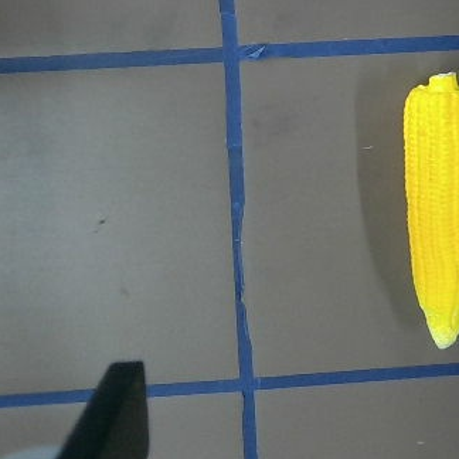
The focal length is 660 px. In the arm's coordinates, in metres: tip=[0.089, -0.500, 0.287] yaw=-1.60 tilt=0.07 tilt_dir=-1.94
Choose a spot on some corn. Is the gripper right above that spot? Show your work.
Corn: pixel (442, 109)
Going straight down, the gripper lands at: (287, 168)
Error right in the picture ≈ 0.094 m
Error up in the picture ≈ 0.041 m
Picture right, in the arm's axes = (cos(yaw), sin(yaw)) = (cos(-1.60), sin(-1.60)) = (-0.029, -1.000)
Picture up, in the arm's axes = (-sin(yaw), cos(yaw)) = (1.000, -0.029)
Move = error right · picture right + error up · picture up = 0.094 · (-0.029, -1.000) + 0.041 · (1.000, -0.029) = (0.038, -0.095) m
Target = tip + move = (0.089, -0.500) + (0.038, -0.095) = (0.127, -0.595) m
Length of the move = √(0.038² + (-0.095)²) = 0.102 m
Lined up (within 0.02 m)? 0.102 ≥ 0.02, so no
